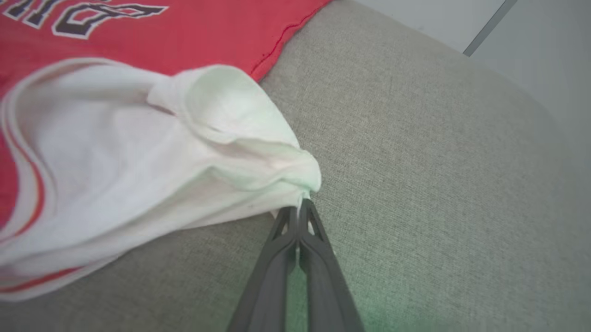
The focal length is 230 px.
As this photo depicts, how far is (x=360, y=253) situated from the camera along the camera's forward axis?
0.380 ft

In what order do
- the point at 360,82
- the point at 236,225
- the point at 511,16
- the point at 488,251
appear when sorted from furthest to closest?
1. the point at 511,16
2. the point at 360,82
3. the point at 488,251
4. the point at 236,225

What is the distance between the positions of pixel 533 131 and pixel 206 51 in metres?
0.317

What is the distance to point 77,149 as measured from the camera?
92 millimetres

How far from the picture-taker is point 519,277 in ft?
0.429

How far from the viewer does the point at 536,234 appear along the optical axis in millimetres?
151

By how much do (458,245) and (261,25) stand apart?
0.203 m

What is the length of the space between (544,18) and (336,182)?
61.1 centimetres

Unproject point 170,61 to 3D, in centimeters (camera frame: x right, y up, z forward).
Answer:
(-7.3, 6.1, 13.3)

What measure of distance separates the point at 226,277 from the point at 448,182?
0.146 metres

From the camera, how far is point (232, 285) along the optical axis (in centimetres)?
9.7

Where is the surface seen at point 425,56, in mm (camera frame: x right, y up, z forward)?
(140, 119, 245)

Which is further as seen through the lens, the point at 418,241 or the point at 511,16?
the point at 511,16

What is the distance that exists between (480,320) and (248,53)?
20.6 centimetres

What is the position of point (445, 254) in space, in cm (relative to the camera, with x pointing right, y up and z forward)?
(8.4, -4.9, 12.6)

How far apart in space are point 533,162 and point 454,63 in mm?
135

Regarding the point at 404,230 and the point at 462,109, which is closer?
the point at 404,230

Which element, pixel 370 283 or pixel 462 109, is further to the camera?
pixel 462 109

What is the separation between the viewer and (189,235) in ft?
0.333

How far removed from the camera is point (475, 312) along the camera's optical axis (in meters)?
0.115

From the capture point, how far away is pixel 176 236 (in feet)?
0.329

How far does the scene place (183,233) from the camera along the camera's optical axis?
101mm

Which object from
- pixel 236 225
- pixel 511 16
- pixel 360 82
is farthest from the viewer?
pixel 511 16
